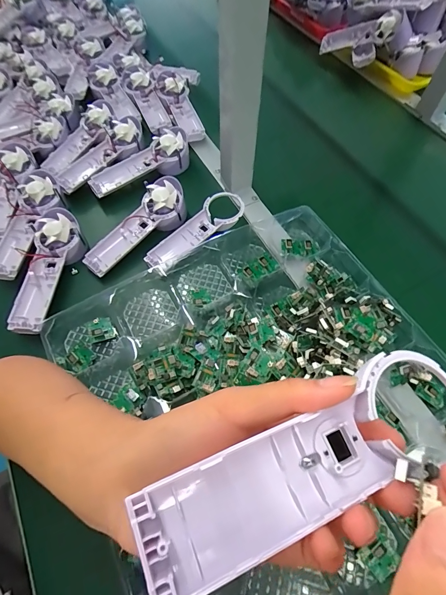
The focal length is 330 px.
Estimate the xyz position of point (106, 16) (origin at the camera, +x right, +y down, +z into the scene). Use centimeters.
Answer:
(-27.7, -66.5, 78.3)

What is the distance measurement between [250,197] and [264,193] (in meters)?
0.221

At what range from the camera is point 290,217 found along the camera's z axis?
49.8 centimetres

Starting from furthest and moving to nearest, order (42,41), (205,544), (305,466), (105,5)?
(105,5) → (42,41) → (305,466) → (205,544)

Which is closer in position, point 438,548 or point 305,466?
point 438,548

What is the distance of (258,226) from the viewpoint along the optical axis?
464 millimetres

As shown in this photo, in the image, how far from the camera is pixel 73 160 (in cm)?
54.6

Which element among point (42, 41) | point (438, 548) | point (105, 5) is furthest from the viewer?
point (105, 5)

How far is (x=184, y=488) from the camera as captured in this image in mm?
140

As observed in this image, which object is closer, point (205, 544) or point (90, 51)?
point (205, 544)

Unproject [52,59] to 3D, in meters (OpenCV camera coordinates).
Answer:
(-0.353, -0.492, 0.685)

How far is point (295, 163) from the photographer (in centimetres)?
69.8

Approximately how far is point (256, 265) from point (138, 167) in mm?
266

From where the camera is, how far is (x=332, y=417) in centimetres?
16.8

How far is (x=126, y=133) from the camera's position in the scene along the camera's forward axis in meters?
0.553

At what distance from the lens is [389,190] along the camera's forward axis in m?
0.774

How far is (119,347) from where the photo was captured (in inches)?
16.05

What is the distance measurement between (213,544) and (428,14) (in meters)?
0.928

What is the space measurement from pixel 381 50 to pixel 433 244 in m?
0.473

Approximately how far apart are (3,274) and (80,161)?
231mm

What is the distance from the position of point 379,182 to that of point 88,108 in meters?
0.627

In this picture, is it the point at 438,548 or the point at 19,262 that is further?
the point at 19,262

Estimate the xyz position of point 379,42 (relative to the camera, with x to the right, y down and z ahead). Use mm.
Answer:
(310, -505, 654)
